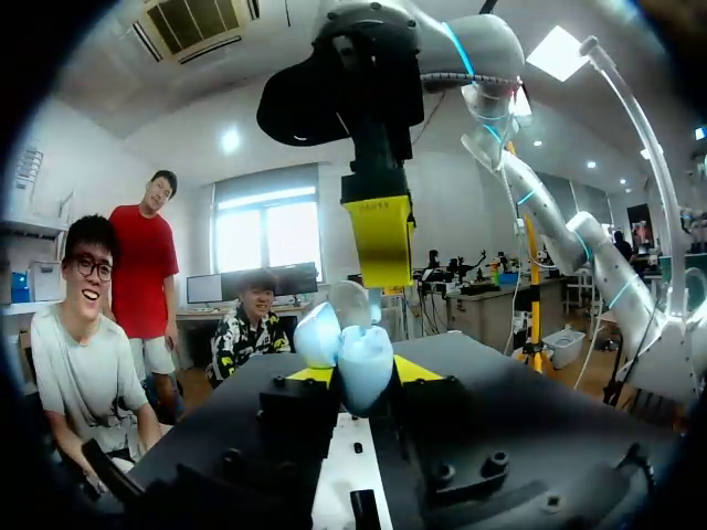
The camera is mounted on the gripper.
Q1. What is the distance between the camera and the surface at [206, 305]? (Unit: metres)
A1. approx. 2.24 m

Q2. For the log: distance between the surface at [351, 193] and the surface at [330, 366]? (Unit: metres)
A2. approx. 0.07 m

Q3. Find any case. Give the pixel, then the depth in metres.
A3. [350, 357], 0.10 m

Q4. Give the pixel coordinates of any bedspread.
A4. no bedspread in view

